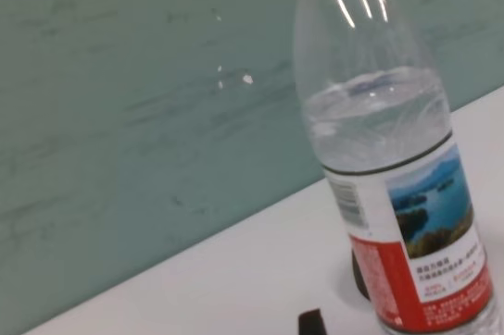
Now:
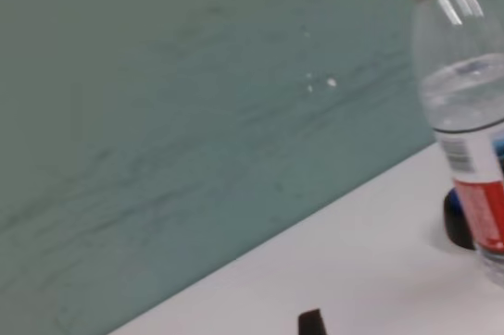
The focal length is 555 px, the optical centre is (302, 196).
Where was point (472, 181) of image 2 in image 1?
[365, 239]
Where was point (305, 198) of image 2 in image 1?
[208, 214]
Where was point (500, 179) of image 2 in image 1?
[398, 239]
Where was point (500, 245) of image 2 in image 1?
[399, 321]
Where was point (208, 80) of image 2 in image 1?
[87, 65]
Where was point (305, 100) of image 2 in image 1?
[213, 99]
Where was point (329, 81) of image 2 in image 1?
[244, 78]
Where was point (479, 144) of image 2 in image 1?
[372, 193]
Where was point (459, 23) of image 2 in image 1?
[352, 24]
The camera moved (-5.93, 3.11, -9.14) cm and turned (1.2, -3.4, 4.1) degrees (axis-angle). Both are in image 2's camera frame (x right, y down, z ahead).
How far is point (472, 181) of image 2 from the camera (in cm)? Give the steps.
In image 1: (365, 239)
Lens distortion: small
Corrected for the turn = (365, 239) rotated by (-1.2, 3.4, -4.1) degrees = (402, 245)
Parallax in x = 402 - 472 = -70 px
Pixels from centre = 402 - 302 = 100 px
Depth = (focal length × move right - pixels from centre × move ahead) / parallax = (555 × (-5.93) - 100 × (-9.14)) / (-70) = (-3291.15 - (-914)) / (-70) = -2377.15 / (-70) = 34.0 cm
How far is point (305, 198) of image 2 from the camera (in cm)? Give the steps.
In image 1: (208, 214)
Lens distortion: small
Corrected for the turn = (208, 214) rotated by (-1.2, 3.4, -4.1) degrees = (243, 231)
Parallax in x = 243 - 305 = -62 px
Pixels from centre = 243 - 302 = -59 px
Depth = (focal length × move right - pixels from centre × move ahead) / parallax = (555 × (-5.93) - (-59) × (-9.14)) / (-62) = (-3291.15 - 539.26) / (-62) = -3830.41 / (-62) = 61.8 cm
